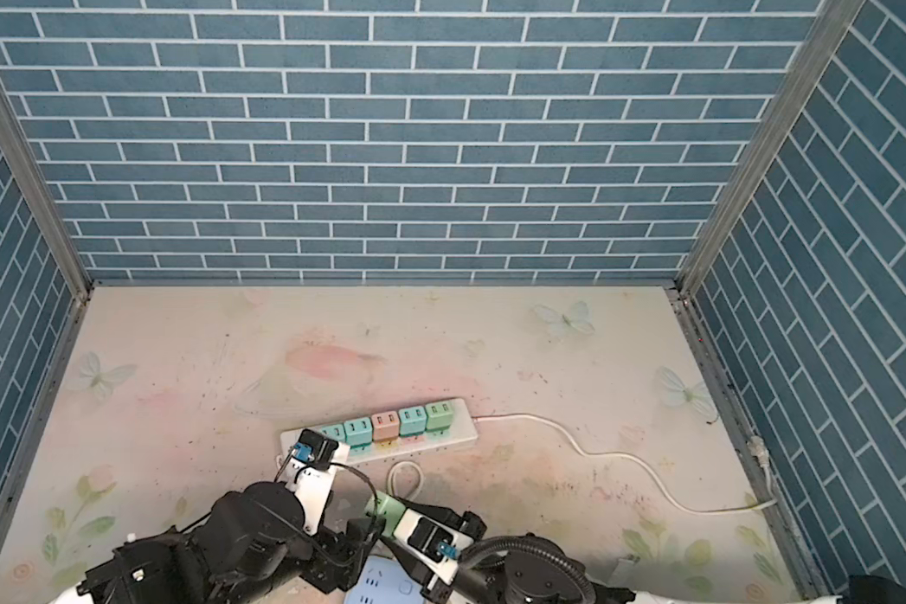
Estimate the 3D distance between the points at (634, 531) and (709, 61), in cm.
69.7
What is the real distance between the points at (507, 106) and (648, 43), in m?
0.210
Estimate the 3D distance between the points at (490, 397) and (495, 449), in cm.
10.1
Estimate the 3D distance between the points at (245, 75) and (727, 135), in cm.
77.3
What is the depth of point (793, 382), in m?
0.979
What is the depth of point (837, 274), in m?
0.888
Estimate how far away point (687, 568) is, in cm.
88.7
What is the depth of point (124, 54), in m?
0.924
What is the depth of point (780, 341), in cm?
100.8
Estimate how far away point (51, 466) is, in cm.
99.5
